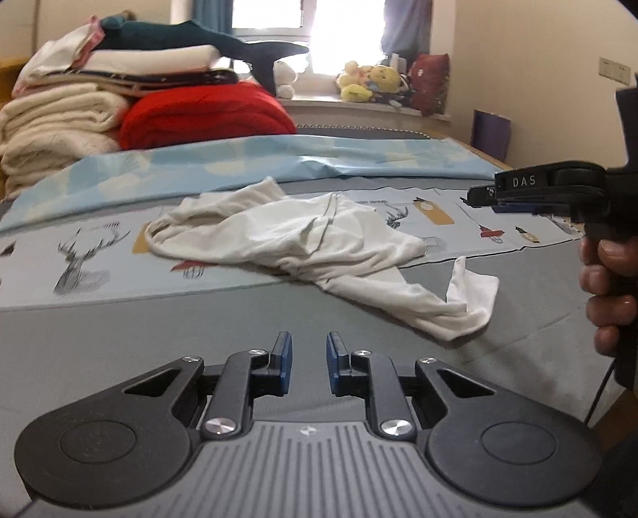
range to the spot at pixel (262, 153)	842 mm
the spot at pixel (438, 91) depth value	1330 mm
Distance (the spot at pixel (376, 132), the spot at pixel (396, 357))	1255 mm
the spot at pixel (534, 326) distance to camera	363 mm
nearest pick (the spot at pixel (396, 357), the spot at pixel (376, 132))	the spot at pixel (396, 357)
measured depth of the spot at pixel (442, 287)	433 mm
